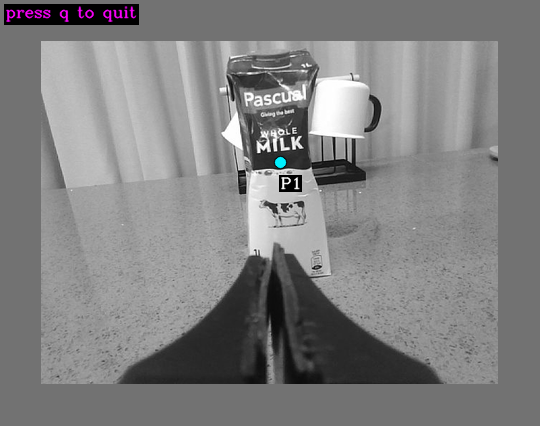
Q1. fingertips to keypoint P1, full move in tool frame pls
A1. right: 1.1 centimeters, then up: 0.1 centimeters, then forward: 17.3 centimeters

